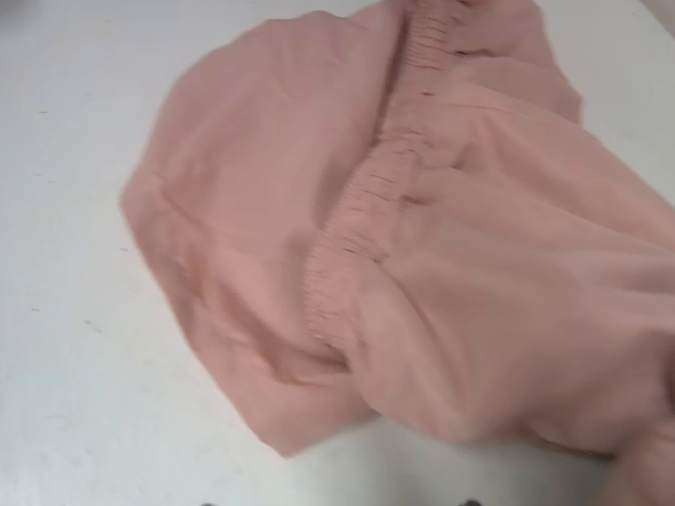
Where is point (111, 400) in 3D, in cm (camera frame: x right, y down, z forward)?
(-11.5, 7.1, 21.9)

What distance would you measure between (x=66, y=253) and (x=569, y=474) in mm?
309

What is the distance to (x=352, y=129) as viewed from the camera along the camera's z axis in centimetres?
27.9

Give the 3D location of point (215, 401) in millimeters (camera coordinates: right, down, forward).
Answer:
(-65, 74, 227)

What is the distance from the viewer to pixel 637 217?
8.88 inches

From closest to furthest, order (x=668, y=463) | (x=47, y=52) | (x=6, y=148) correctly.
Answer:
(x=668, y=463) → (x=6, y=148) → (x=47, y=52)

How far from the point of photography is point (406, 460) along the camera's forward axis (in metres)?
0.229

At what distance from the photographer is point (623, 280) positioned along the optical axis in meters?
0.171

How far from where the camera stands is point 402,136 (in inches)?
10.97

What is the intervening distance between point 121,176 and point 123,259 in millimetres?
57

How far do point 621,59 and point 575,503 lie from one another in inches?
15.41

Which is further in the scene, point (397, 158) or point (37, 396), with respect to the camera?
point (397, 158)

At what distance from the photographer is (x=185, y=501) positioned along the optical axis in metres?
0.204

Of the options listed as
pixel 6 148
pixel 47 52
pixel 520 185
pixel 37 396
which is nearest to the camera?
pixel 37 396

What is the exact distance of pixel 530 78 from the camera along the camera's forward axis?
0.302 meters

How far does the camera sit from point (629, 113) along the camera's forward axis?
0.394 m

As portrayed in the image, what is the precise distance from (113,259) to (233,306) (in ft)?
0.264

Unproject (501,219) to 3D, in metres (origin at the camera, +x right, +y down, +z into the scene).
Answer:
(0.088, -0.016, 0.234)

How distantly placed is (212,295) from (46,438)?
0.099m

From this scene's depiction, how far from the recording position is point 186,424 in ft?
0.721

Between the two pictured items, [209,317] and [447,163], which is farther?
[447,163]

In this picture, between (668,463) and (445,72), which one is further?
(445,72)

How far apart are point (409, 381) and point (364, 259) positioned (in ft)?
0.219
